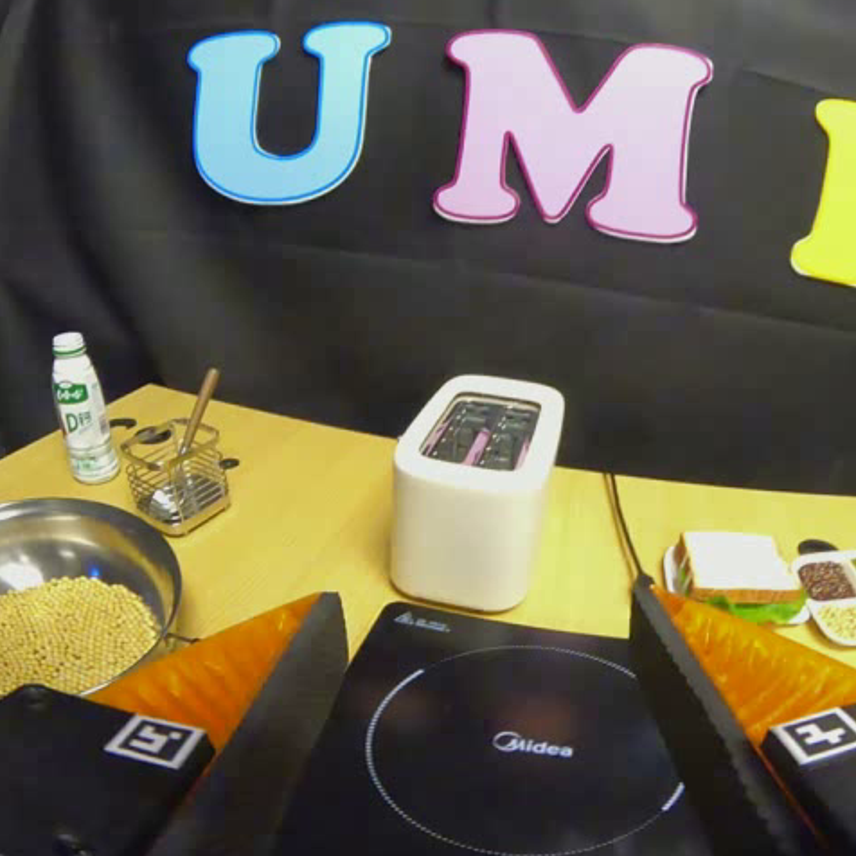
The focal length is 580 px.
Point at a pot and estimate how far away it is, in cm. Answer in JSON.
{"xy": [33, 569], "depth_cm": 36.5}
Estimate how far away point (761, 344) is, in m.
0.79
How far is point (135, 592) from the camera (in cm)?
37.8
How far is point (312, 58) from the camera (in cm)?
71.6
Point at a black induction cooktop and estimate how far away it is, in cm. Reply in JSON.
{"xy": [484, 761], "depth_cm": 27.0}
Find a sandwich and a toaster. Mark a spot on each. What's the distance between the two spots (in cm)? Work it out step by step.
Sandwich: pixel (772, 572), depth ≈ 45.9 cm
Toaster: pixel (479, 493), depth ≈ 42.5 cm
Offset across the image ≈ 29.9 cm
Depth offset = 45.9 − 42.5 = 3.4 cm
Straight-line distance = √(offset across the image² + depth offset²) = √(29.9² + 3.4²) = 30.1 cm
